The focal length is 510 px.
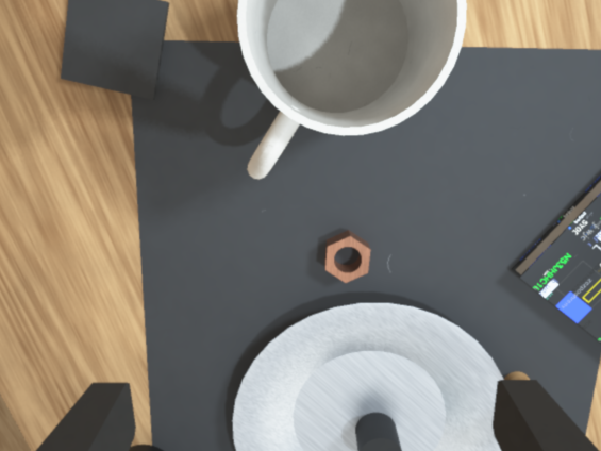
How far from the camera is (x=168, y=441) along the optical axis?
1.167 ft

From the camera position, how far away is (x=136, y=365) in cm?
34.0

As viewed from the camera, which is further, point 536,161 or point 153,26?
point 536,161

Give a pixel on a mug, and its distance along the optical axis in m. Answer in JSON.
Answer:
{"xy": [347, 42], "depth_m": 0.277}

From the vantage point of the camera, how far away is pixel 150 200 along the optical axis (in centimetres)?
30.8

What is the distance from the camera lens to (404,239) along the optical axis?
1.025 feet

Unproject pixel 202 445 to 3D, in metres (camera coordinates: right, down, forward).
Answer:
(-0.068, 0.153, 0.356)

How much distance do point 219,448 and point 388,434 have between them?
120mm

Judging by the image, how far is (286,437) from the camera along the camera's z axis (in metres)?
0.345

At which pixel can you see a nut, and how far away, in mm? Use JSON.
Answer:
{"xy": [347, 269], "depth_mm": 310}

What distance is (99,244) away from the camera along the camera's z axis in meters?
0.317

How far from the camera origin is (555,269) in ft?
0.988

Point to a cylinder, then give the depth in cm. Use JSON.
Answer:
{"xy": [378, 443], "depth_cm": 31.8}

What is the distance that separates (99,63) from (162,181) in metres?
0.075

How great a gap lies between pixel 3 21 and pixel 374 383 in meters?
0.312

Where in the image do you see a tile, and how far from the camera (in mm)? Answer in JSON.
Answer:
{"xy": [114, 39], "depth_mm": 279}

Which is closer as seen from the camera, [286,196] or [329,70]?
[329,70]

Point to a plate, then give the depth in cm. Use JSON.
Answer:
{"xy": [361, 378], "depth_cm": 33.5}

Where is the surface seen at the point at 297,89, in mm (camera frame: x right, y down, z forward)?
(-2, -77, 285)

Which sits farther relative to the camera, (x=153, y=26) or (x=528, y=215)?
(x=528, y=215)

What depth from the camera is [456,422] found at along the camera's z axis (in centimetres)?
33.9

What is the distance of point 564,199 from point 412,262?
9.7 centimetres
